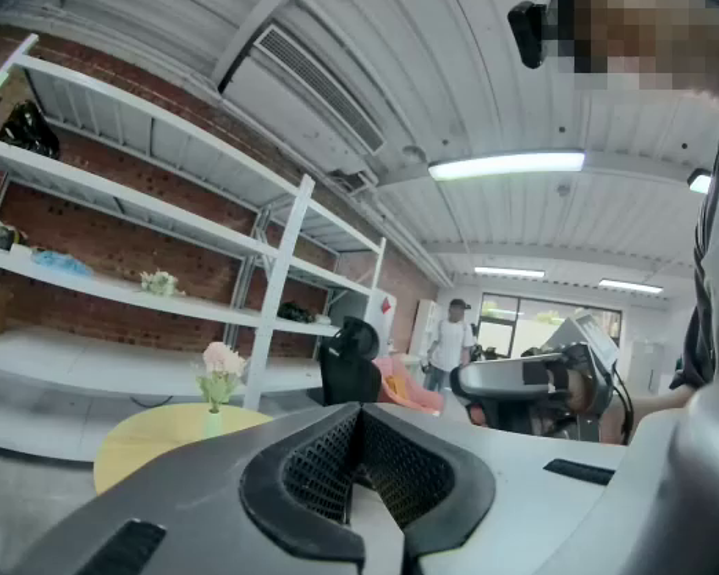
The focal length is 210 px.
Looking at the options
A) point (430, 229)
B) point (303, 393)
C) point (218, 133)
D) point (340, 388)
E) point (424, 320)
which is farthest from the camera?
point (424, 320)

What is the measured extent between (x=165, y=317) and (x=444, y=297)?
5.79m

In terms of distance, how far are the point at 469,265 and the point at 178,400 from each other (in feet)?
17.66

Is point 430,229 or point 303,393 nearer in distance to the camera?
point 303,393

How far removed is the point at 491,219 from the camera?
270.9cm

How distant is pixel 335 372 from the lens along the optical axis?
105.6 cm

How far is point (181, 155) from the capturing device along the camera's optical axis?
3.116ft

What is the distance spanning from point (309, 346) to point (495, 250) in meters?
3.34

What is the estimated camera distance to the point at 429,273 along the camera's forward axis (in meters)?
4.68

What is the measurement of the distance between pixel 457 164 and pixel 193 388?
2326 mm

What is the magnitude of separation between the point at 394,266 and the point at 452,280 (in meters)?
2.71

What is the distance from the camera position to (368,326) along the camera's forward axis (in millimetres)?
986

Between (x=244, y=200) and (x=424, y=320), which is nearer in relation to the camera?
(x=244, y=200)

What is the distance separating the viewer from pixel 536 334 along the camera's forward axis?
162.15 inches

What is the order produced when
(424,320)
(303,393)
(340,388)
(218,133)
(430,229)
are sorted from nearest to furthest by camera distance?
(340,388) < (218,133) < (303,393) < (430,229) < (424,320)

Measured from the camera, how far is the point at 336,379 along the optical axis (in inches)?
41.42

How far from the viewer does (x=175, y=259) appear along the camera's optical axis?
1.22m

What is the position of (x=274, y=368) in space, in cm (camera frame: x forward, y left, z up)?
(156.0, 70.0, -66.7)

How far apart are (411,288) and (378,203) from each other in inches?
89.50

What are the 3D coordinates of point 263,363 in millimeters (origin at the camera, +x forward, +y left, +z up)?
(1173, 599, -470)

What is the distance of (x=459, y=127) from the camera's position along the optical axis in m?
1.49

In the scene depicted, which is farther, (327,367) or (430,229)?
(430,229)

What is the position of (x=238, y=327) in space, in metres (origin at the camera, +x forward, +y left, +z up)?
(1.645, 1.060, -0.342)
